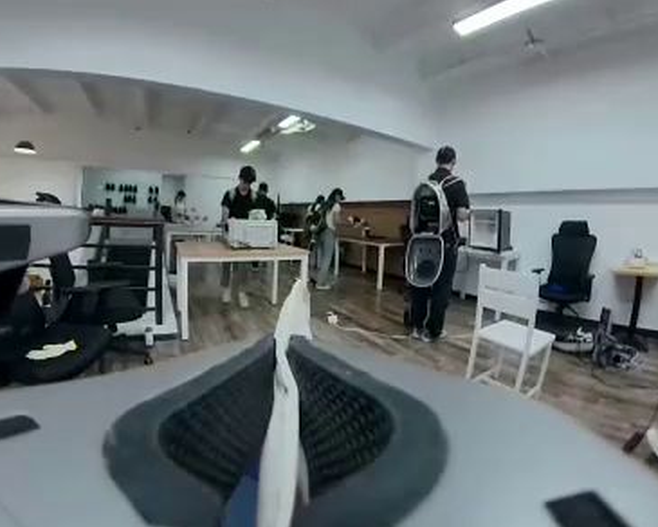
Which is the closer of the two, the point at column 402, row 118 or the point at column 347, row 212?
the point at column 402, row 118
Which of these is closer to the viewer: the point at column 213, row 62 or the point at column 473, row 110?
the point at column 213, row 62
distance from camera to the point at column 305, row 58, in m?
2.14 meters
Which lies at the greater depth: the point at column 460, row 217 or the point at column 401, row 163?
the point at column 401, row 163
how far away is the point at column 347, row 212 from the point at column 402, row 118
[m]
2.38 meters
